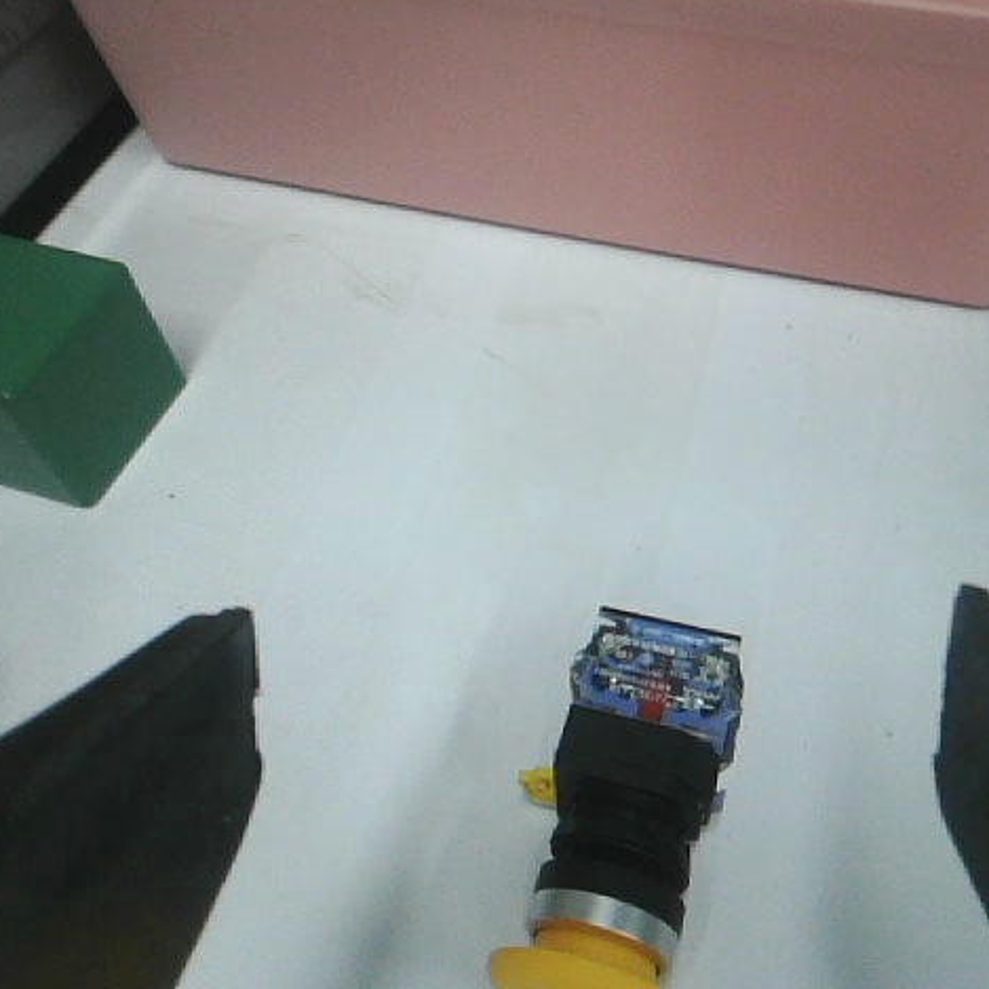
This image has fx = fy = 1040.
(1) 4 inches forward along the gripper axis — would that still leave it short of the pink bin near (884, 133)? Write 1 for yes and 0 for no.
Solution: 1
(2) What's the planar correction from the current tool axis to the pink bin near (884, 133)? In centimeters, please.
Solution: 7.9 to the right, 5.1 up
